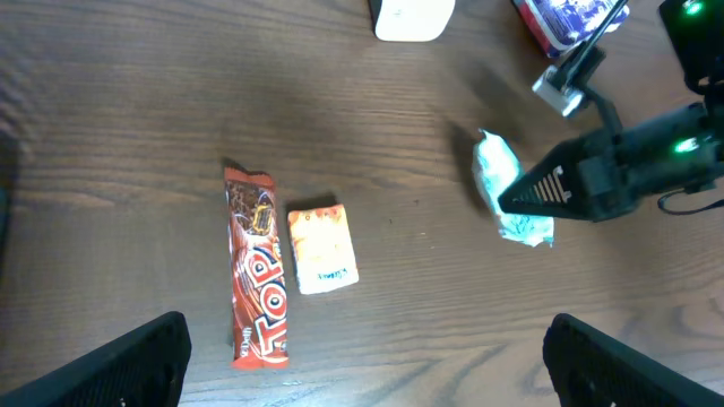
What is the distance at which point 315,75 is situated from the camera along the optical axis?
1.343 ft

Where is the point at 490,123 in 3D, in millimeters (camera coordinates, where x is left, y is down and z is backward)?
(-156, -101, -458)

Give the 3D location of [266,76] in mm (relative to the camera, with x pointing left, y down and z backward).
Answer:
(107, -138, -394)

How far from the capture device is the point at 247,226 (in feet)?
1.072

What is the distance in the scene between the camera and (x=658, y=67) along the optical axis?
1.894ft

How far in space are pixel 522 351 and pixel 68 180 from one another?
47.2cm

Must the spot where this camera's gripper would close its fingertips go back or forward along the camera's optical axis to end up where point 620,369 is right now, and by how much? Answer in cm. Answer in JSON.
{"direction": "back", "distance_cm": 2.7}

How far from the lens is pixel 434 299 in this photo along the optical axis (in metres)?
0.382

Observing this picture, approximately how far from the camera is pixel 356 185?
39.0cm

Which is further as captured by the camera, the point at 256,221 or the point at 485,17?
the point at 485,17

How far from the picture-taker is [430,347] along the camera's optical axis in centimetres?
36.8

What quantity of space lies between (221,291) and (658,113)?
651mm

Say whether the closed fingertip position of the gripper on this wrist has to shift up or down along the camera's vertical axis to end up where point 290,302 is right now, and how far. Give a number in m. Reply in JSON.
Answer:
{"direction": "down", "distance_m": 0.058}

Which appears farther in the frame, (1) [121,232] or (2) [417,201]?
(2) [417,201]

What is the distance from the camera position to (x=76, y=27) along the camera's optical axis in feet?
1.161

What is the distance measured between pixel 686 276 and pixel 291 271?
1.684 feet

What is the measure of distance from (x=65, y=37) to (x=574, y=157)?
469 millimetres

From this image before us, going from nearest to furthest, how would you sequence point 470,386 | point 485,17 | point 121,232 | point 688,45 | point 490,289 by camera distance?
point 688,45
point 121,232
point 470,386
point 490,289
point 485,17

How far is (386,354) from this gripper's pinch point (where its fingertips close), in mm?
284

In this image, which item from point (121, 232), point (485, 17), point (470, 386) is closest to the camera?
point (121, 232)

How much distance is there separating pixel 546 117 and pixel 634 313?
10.55 inches

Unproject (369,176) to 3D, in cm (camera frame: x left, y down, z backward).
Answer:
(-0.4, -3.0, -39.6)

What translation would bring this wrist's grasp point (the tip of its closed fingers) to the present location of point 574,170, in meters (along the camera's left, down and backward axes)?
(-0.159, -0.060, -0.182)

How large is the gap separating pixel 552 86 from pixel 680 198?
380 millimetres

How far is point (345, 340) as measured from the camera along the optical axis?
34.8 cm

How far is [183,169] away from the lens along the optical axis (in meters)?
0.348

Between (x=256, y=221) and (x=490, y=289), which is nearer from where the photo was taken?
(x=256, y=221)
